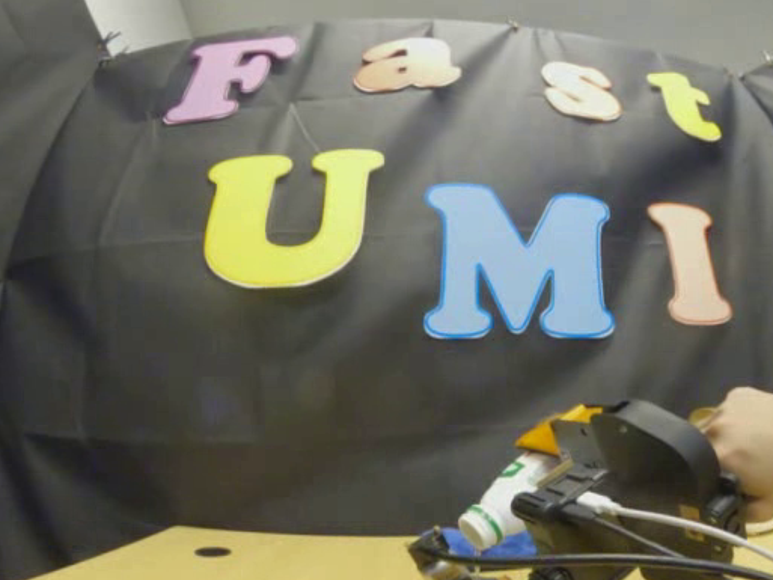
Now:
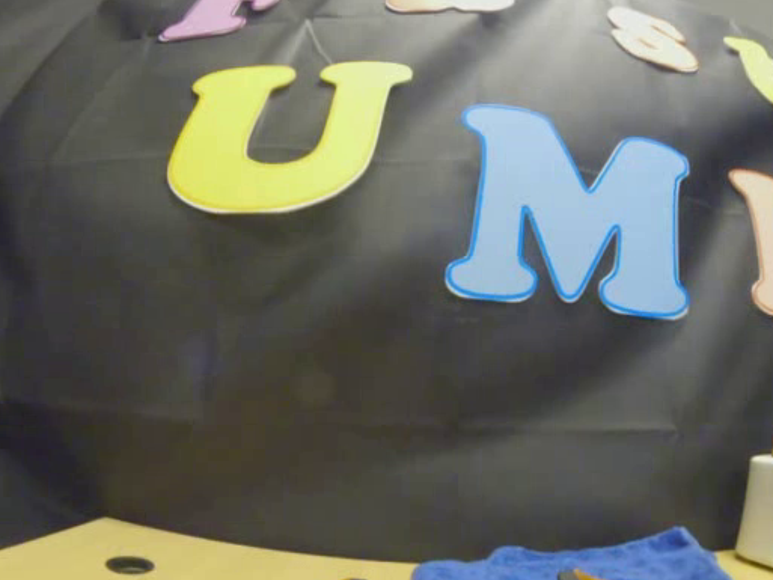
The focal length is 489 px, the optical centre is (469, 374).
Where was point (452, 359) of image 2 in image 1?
[436, 382]
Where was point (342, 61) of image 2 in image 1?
[327, 149]
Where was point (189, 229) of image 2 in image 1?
[228, 298]
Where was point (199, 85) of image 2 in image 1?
[213, 173]
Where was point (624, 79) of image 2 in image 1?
[555, 137]
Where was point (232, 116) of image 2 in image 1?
[248, 204]
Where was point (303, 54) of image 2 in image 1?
[294, 141]
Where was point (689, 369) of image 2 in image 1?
[620, 373]
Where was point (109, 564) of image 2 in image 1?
[196, 552]
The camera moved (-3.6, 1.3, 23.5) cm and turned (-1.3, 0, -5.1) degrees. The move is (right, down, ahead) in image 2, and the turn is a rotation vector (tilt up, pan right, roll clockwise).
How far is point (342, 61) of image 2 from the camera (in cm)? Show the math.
Match in image 1: (327, 149)
Lens distortion: too large to triangulate
Depth by eye ≈ 62.2 cm
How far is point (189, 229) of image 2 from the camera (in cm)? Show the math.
Match in image 1: (228, 298)
Lens distortion: too large to triangulate
Depth by eye ≈ 55.4 cm
